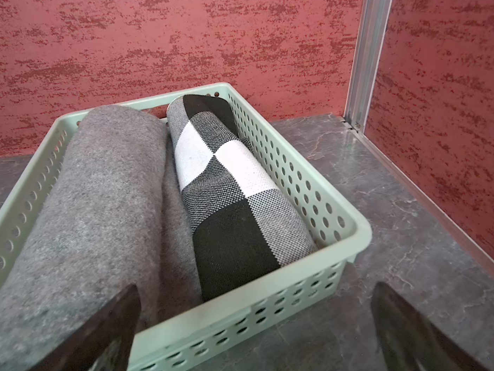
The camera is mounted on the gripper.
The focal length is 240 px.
Q: Work out how far the grey felt roll at (101, 195) is from the camera's viewpoint. [inches] Tell me briefly.
A: It's roughly 8.0 inches from the lens.
Q: Looking at the image, is the grey felt roll at (101, 195) situated on the gripper's left or right? Tell me briefly.
A: That's left.
